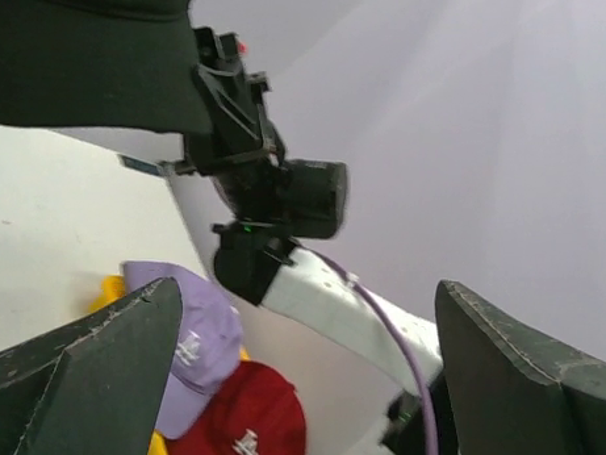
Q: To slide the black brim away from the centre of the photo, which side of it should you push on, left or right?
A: right
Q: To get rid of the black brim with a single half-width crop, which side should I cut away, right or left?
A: left
